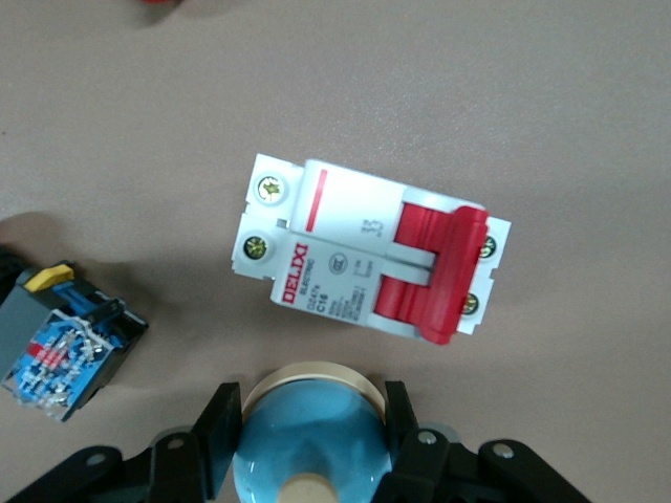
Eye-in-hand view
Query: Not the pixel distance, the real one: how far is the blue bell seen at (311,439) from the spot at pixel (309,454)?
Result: around 0.4cm
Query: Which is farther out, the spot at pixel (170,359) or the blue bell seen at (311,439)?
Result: the spot at pixel (170,359)
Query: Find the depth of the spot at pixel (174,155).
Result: around 15.6cm
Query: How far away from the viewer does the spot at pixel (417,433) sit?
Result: around 11.6cm
